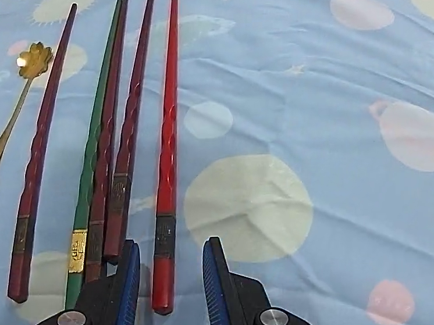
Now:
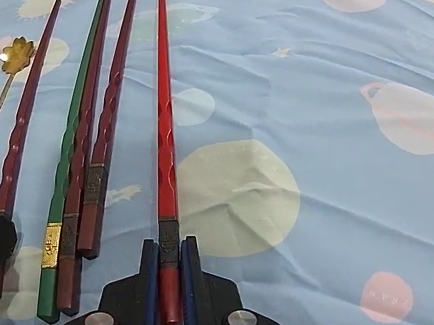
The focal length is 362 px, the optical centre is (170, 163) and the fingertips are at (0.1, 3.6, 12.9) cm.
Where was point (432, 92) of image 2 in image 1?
out of view
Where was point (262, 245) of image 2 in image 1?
[278, 253]
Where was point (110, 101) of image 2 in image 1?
[131, 111]
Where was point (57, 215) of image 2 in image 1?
[82, 222]
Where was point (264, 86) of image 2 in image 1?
[279, 102]
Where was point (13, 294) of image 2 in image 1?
[38, 297]
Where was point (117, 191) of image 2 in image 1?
[141, 200]
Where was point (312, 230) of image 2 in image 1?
[324, 240]
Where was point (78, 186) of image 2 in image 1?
[102, 194]
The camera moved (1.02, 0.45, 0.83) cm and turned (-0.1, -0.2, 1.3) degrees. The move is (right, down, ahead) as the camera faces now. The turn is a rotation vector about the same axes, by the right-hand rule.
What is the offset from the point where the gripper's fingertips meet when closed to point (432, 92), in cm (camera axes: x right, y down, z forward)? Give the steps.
Match in image 1: out of view, so can't triangulate
Estimated depth ≈ 14.5 cm
Right of the camera ≈ 13.2 cm
Down from the camera ≈ -3.6 cm
Offset = (right, down, depth) − fingertips = (13.2, -3.6, 14.5) − (0.1, 3.6, 12.9) = (13.1, -7.2, 1.6) cm
If I closed now, would that point be between the fingertips? no
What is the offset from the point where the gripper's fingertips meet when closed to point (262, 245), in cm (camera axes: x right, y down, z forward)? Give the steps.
Match in image 1: (278, 253)
Lens distortion: too large to triangulate
Estimated depth ≈ 12.4 cm
Right of the camera ≈ 3.3 cm
Down from the camera ≈ 2.9 cm
Offset = (right, down, depth) − fingertips = (3.3, 2.9, 12.4) − (0.1, 3.6, 12.9) = (3.2, -0.7, -0.5) cm
If I closed now, would that point be between the fingertips? maybe
